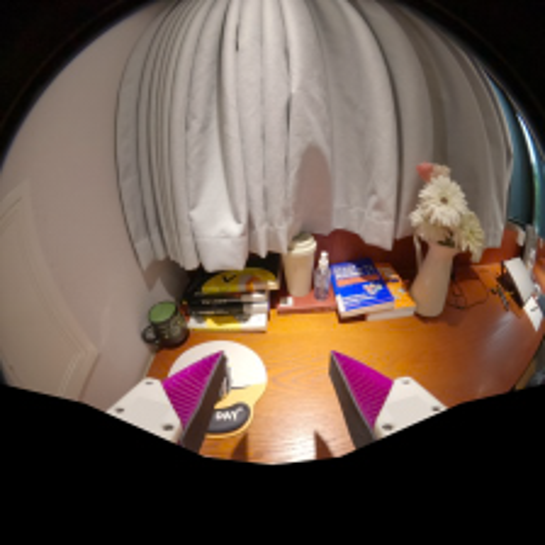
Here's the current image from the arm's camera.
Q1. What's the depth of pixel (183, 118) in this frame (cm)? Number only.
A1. 29.0

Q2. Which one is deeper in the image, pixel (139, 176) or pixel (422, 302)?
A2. pixel (422, 302)

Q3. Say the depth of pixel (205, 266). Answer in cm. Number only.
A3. 41.7

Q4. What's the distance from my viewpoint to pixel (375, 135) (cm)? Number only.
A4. 33.4

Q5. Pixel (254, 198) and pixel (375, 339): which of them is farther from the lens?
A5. pixel (375, 339)

